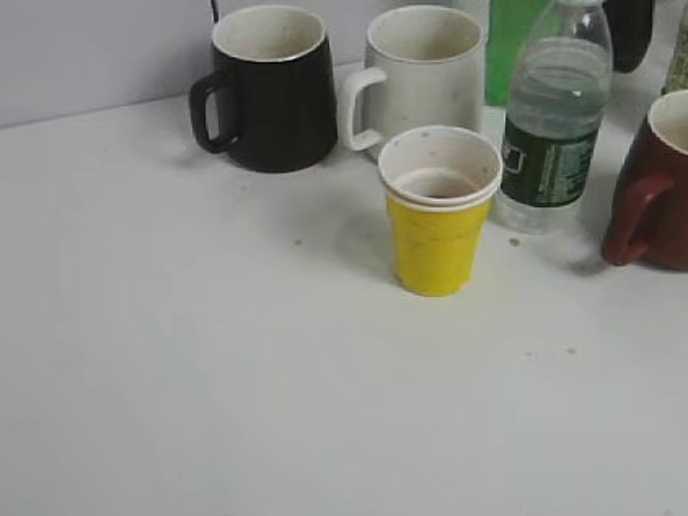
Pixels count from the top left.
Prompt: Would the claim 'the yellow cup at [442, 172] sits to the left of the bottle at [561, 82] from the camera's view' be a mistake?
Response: No.

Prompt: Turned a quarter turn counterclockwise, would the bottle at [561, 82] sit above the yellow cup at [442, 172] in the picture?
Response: Yes.

